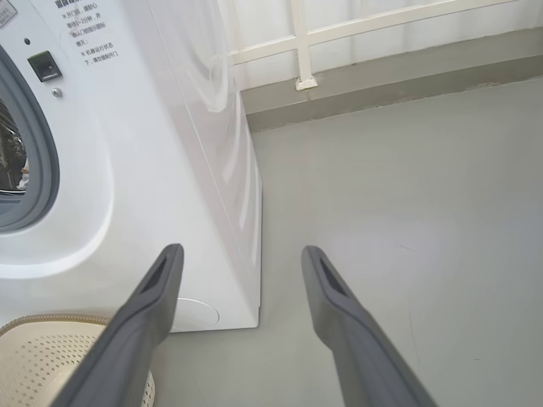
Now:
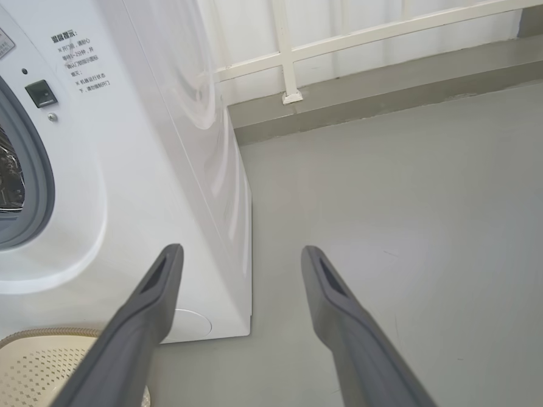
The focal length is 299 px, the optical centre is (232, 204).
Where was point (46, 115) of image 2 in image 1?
[50, 90]
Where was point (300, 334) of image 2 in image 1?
[310, 327]
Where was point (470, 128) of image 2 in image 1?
[493, 119]
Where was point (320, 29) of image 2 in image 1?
[338, 12]
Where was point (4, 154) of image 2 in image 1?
[10, 135]
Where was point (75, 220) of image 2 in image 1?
[81, 204]
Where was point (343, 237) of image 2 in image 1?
[357, 229]
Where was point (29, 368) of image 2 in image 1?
[34, 353]
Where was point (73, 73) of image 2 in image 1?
[79, 43]
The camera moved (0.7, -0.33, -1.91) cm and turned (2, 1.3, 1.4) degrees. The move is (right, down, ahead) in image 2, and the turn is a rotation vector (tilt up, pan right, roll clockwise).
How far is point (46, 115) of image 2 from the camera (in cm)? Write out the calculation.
Same point in image 1: (50, 90)
Lens distortion: small
Without the rotation = (50, 90) rotated by (-2, -1.3, -1.4) degrees = (40, 105)
Parallax in y = 105 − 115 = -10 px
Pixels from centre = 105 − 204 = -99 px
Depth = (focal length × move down − pixels from centre × move ahead) ÷ parallax = (299 × (-0.33) − (-99) × (-1.91)) ÷ (-10) = (-98.67 − 189.09) ÷ (-10) = -287.76 ÷ (-10) = 28.8 cm
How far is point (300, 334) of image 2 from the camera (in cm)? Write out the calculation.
Same point in image 1: (310, 327)
Lens distortion: small
Without the rotation = (310, 327) rotated by (-2, -1.3, -1.4) degrees = (307, 337)
Parallax in x = 307 − 300 = 7 px, too small to triangulate
Depth ≈ 48.5 cm
